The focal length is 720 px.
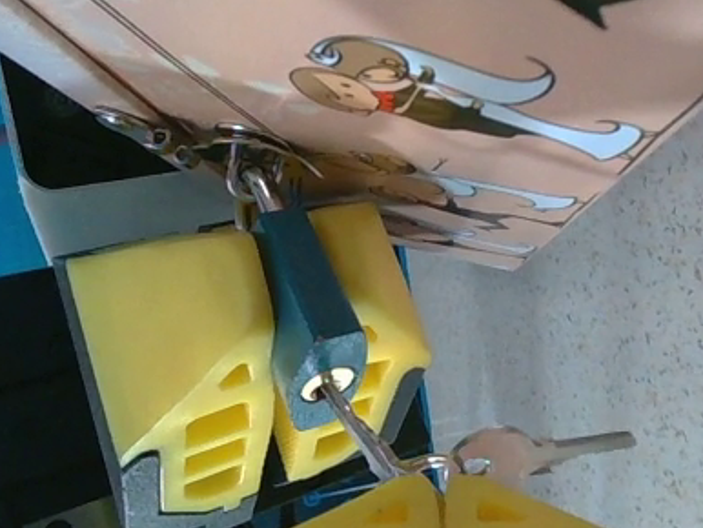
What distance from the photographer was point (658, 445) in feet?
0.90

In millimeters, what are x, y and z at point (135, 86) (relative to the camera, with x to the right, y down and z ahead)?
(-27, -23, 94)

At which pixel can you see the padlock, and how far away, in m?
[312, 317], 0.095 m

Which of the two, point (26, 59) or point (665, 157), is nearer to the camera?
point (26, 59)

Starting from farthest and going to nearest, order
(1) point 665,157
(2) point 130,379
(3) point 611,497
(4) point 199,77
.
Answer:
1. (3) point 611,497
2. (1) point 665,157
3. (2) point 130,379
4. (4) point 199,77

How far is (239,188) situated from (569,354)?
274mm

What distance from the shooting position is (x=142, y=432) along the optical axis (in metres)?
0.11

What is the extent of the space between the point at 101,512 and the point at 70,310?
6.1cm

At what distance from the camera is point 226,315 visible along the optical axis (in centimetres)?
10.3

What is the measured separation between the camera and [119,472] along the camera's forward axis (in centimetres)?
11.7

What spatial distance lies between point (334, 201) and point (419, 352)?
0.03 m

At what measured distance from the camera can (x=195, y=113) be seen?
100mm

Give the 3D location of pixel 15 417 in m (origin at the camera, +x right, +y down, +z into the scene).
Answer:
(-0.071, 0.032, 0.160)

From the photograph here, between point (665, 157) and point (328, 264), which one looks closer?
point (328, 264)

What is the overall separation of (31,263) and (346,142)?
741 millimetres

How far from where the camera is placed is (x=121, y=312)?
112 mm

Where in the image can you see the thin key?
[359, 430]

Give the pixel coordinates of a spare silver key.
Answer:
[550, 446]

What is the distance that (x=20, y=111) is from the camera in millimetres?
170

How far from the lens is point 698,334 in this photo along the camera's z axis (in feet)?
0.77
